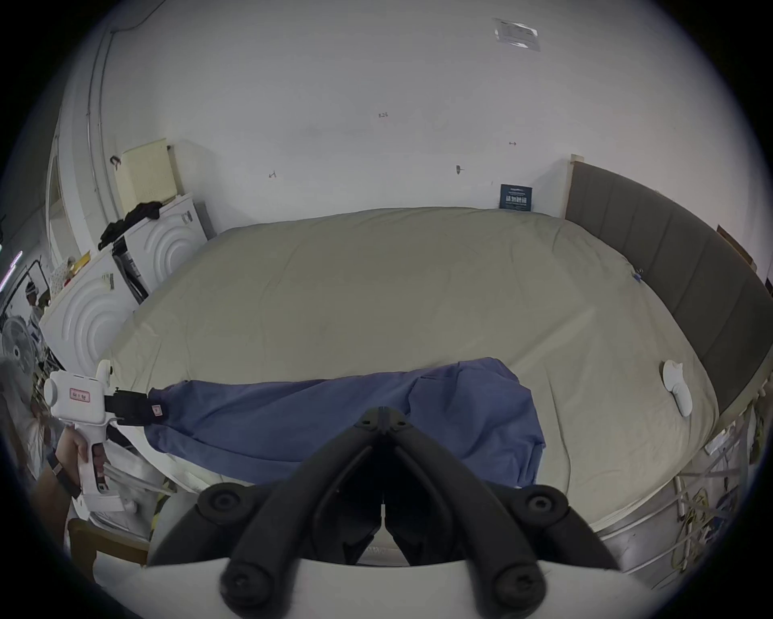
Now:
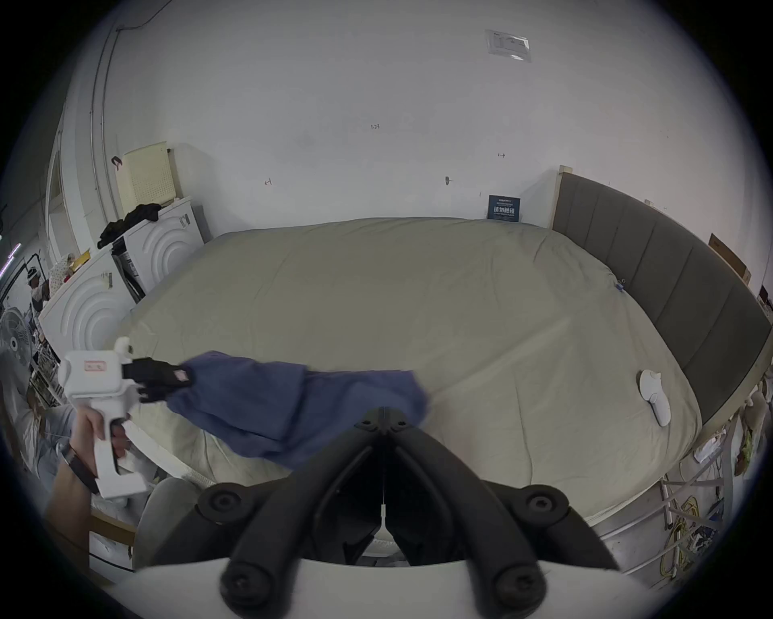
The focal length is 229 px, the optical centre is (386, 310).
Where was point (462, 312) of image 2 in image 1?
[487, 303]
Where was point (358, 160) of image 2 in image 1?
[366, 150]
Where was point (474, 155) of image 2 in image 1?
[484, 144]
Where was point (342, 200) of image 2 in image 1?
[350, 191]
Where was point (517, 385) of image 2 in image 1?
[550, 379]
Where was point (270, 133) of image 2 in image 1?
[273, 125]
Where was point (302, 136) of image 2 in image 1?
[307, 126]
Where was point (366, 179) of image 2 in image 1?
[375, 170]
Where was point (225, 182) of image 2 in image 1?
[227, 177]
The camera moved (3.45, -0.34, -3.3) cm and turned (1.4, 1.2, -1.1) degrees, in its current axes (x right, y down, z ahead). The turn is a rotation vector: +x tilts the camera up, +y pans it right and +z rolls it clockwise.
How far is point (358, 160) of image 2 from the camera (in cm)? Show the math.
Match in image 1: (366, 150)
Lens distortion: too large to triangulate
Depth ≈ 97.3 cm
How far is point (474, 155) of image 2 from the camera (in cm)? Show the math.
Match in image 1: (484, 144)
Lens distortion: too large to triangulate
Depth ≈ 89.1 cm
